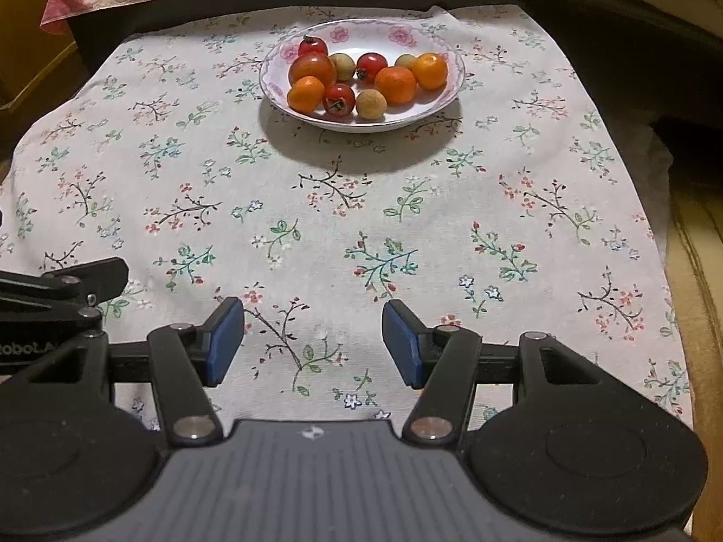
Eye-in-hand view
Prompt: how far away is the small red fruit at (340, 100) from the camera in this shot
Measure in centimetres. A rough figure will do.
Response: 31 cm

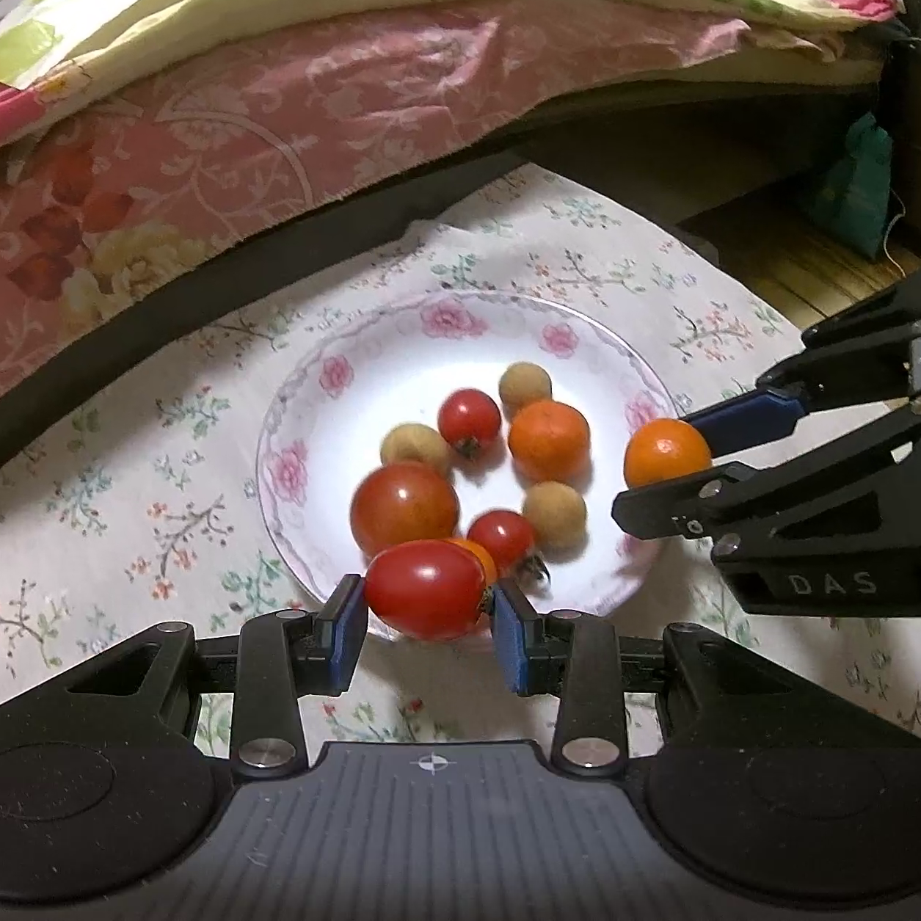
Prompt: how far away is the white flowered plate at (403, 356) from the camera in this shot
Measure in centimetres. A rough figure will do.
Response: 28 cm

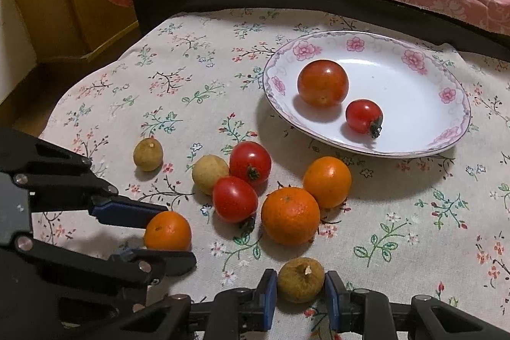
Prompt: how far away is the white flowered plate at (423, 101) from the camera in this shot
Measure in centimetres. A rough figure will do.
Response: 24 cm

